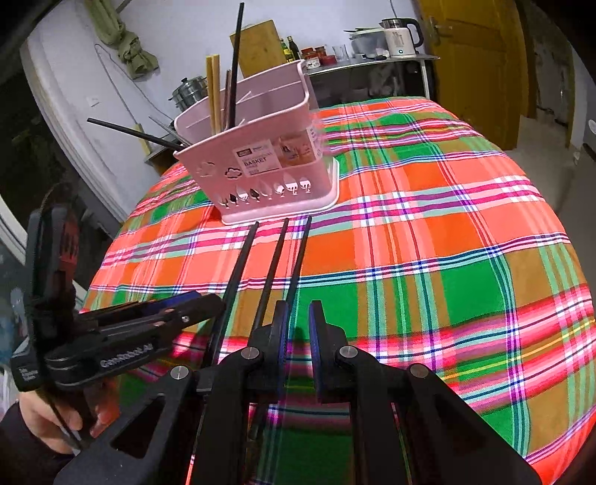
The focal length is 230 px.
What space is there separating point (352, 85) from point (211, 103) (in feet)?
4.67

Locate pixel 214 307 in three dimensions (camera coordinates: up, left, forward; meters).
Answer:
(-0.045, 0.064, 0.169)

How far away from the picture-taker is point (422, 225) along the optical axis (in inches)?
6.64

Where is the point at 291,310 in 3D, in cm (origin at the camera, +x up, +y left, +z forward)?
(-4.5, 0.4, 16.7)

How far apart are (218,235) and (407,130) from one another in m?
0.29

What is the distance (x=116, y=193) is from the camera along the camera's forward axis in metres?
1.00

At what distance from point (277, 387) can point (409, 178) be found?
0.22 meters

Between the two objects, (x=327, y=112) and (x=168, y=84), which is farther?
(x=168, y=84)

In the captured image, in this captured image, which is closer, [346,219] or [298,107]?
[298,107]

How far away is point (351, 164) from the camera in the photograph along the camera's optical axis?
9.98 inches

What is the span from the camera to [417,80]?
3.211 ft

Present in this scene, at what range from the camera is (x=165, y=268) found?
256 mm

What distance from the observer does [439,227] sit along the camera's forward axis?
16.0cm

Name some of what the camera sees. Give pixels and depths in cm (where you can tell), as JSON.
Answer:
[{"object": "steel pot", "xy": [190, 91], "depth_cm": 100.7}, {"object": "kettle", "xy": [400, 37]}, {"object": "yellow door", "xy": [473, 60]}, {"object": "metal shelf", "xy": [368, 62], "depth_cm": 80.6}]

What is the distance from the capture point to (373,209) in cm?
20.0

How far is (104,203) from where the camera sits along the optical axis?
105.4 cm

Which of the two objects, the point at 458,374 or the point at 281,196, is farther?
the point at 281,196

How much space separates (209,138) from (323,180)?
0.368ft
